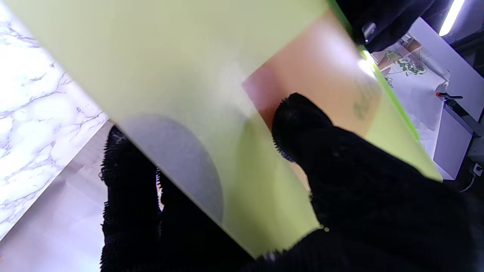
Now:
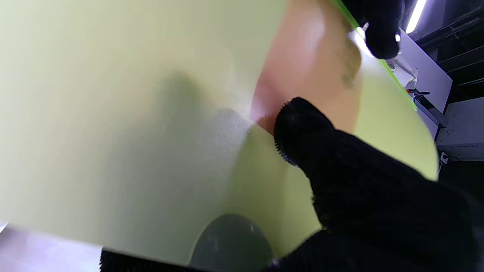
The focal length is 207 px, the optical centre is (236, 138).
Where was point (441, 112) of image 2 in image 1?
[476, 120]
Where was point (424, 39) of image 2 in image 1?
[460, 42]
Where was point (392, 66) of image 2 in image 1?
[421, 68]
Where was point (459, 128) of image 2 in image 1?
out of view
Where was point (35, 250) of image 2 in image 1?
[60, 224]
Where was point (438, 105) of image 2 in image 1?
[472, 113]
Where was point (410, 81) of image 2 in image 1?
[441, 84]
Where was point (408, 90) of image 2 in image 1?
[438, 94]
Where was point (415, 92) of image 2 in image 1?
[446, 96]
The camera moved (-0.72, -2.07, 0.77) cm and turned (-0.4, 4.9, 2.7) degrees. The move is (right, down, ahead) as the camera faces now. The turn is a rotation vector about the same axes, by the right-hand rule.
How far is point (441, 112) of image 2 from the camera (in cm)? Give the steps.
Match in image 1: (476, 120)
Lens distortion: too large to triangulate
Estimated depth ≈ 186.5 cm
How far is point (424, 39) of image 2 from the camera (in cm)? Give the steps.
Match in image 1: (460, 42)
Lens distortion: too large to triangulate
Estimated depth ≈ 272.6 cm
